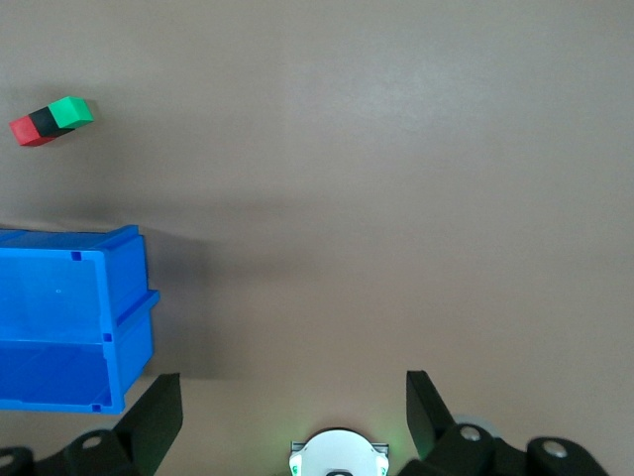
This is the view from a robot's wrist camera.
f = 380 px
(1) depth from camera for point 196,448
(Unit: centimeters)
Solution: About 74.6cm.
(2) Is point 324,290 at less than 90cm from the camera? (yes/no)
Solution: yes
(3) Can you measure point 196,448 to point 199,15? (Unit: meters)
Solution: ~0.764m
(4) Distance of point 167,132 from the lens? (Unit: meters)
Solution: Approximately 0.595m.
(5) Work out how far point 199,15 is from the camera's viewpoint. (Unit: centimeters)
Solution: Its depth is about 55.1cm.
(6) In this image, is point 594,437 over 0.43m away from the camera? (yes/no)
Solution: yes
